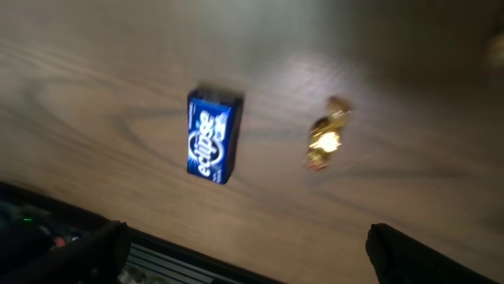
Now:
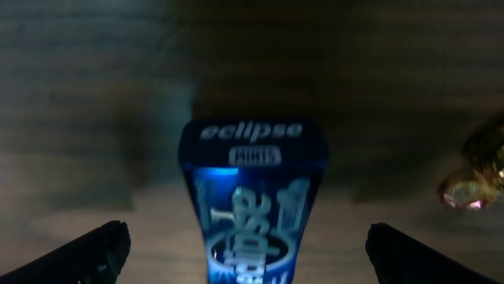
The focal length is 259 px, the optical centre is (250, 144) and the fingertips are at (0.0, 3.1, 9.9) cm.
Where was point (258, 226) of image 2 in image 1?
[208, 132]
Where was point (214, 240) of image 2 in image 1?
[192, 134]
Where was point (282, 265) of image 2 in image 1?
[217, 163]
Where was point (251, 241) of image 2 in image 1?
[205, 140]
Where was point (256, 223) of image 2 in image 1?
[207, 131]
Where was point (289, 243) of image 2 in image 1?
[220, 147]
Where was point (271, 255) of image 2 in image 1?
[212, 153]
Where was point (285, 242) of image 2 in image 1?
[218, 146]
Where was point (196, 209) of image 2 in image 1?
[188, 118]
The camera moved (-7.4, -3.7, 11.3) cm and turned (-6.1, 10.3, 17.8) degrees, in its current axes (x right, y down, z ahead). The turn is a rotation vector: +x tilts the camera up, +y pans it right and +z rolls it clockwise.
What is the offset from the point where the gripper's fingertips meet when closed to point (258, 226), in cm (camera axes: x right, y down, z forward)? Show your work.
Match in image 1: (208, 132)
Lens distortion: small
With the camera's turn undone = (208, 132) rotated by (6.1, -10.3, -17.8) degrees = (152, 125)
Shift in x = 152 − 258 = -106 px
Pixels from centre = 152 − 250 = -98 px
Depth = (focal length × move right − pixels from centre × move ahead) ÷ shift = (259 × (-7.4) − (-98) × 11.3) ÷ (-106) = (-1916.6 − (-1107.4)) ÷ (-106) = -809.2 ÷ (-106) = 7.6 cm
Right of the camera = (x − centre x) × depth ÷ focal length = (258 − 250) × 7.6 ÷ 259 = 0.2 cm
Down from the camera = (y − centre y) × depth ÷ focal length = (226 − 144) × 7.6 ÷ 259 = 2.4 cm
From the fingertips = (right, down, depth) − fingertips = (0.2, 2.4, 7.6) − (0.0, 3.1, 9.9) = (0.2, -0.7, -2.3) cm
Between the fingers? maybe
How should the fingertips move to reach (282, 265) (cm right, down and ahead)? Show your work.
Match in image 1: (217, 163)
Lens distortion: small
With the camera's turn undone = (217, 163) rotated by (6.1, -10.3, -17.8) degrees = (172, 153)
Shift in y = 153 − 265 = -112 px
Pixels from centre = 153 − 144 = 9 px
Depth = (focal length × move down − pixels from centre × move ahead) ÷ shift = (259 × (-3.7) − 9 × 11.3) ÷ (-112) = (-958.3 − 101.7) ÷ (-112) = -1060 ÷ (-112) = 9.5 cm
Right of the camera = (x − centre x) × depth ÷ focal length = (282 − 250) × 9.5 ÷ 259 = 1.2 cm
Down from the camera = (y − centre y) × depth ÷ focal length = (265 − 144) × 9.5 ÷ 259 = 4.4 cm
From the fingertips = (right, down, depth) − fingertips = (1.2, 4.4, 9.5) − (0.0, 3.1, 9.9) = (1.2, 1.3, -0.4) cm
Between the fingers? yes
